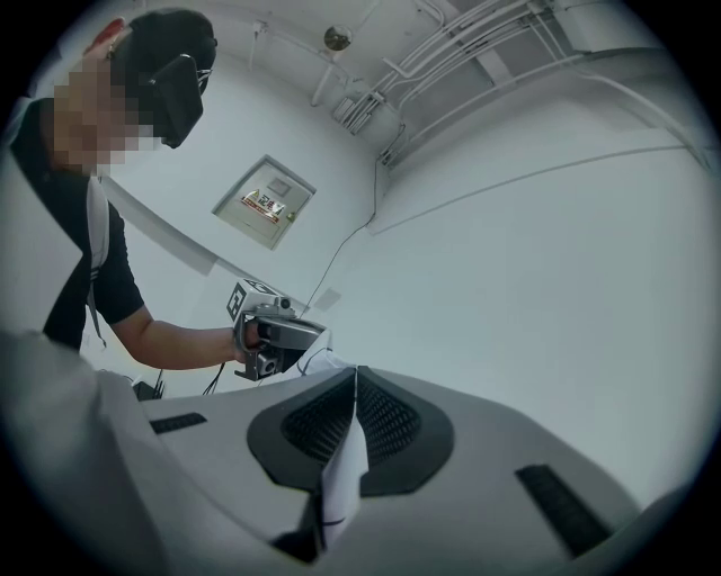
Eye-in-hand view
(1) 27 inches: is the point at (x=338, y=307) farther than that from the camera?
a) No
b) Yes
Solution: b) Yes
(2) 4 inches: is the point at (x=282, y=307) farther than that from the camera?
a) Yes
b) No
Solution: a) Yes
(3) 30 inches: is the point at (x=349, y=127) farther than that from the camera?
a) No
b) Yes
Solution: b) Yes
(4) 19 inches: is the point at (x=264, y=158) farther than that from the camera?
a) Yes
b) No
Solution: a) Yes
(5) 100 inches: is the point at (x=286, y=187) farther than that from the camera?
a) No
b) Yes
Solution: a) No
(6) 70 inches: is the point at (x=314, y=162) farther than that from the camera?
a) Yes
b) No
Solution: b) No
